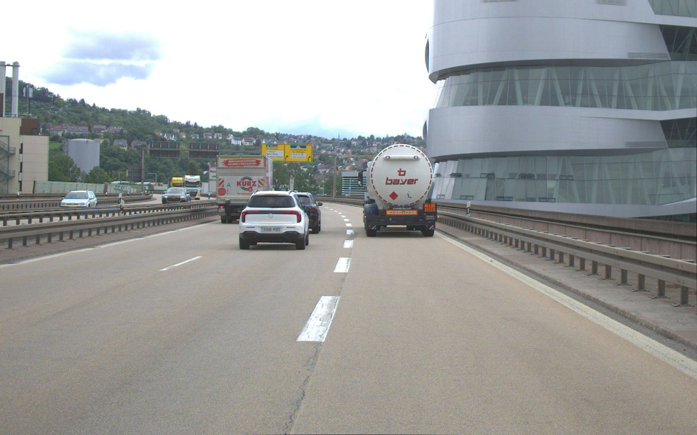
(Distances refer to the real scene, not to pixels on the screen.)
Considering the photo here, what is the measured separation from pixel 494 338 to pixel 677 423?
492 centimetres

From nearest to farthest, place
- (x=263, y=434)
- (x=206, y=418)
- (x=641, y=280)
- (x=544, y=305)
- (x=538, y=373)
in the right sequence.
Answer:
(x=263, y=434), (x=206, y=418), (x=538, y=373), (x=544, y=305), (x=641, y=280)

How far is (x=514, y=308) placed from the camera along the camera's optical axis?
16.9 meters

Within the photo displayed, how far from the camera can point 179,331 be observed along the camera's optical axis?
13.9m

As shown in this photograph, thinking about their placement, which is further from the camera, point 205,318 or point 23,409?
point 205,318

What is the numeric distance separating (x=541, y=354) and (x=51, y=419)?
5294mm

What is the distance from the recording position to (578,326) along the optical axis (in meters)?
14.6

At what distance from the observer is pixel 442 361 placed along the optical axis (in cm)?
1156

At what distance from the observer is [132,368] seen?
10985 mm

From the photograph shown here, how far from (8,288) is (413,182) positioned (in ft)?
83.8

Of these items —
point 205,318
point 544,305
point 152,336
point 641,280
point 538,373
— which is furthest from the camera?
point 641,280

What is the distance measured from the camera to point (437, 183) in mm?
44088

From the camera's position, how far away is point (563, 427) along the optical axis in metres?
8.37

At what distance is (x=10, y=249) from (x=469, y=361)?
2083 cm

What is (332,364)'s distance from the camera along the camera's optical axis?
11.3m

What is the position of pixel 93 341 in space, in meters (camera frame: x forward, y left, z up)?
(12.96, 2.63, -1.33)

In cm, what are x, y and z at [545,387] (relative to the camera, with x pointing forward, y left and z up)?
(1007, -161, -141)

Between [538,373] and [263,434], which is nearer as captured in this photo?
[263,434]

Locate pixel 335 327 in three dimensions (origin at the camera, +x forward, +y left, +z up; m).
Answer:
(14.46, 0.13, -1.33)

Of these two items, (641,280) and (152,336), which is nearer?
(152,336)

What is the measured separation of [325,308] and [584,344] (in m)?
4.81

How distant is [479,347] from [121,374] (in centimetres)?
381

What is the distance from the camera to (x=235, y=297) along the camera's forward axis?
18534 mm
